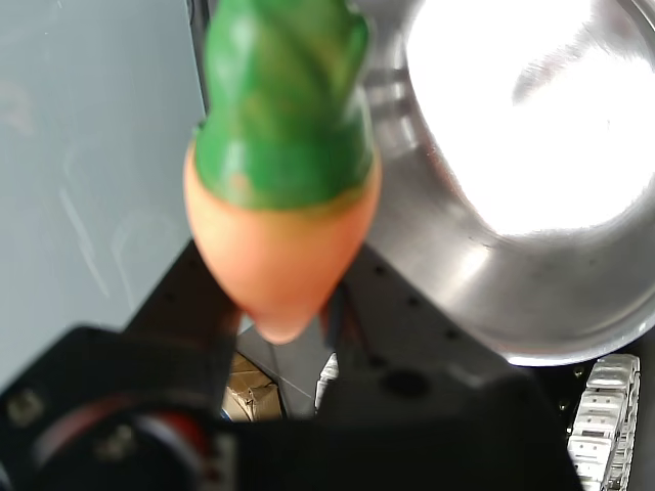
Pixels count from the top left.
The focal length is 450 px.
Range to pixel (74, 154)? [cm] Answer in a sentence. Its depth is about 35.1cm.
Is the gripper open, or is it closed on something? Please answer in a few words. Closed on an object
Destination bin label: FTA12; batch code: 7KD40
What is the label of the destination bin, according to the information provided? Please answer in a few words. Bin FTA12
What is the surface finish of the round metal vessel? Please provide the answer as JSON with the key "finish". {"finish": "shiny"}
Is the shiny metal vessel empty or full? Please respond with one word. Empty
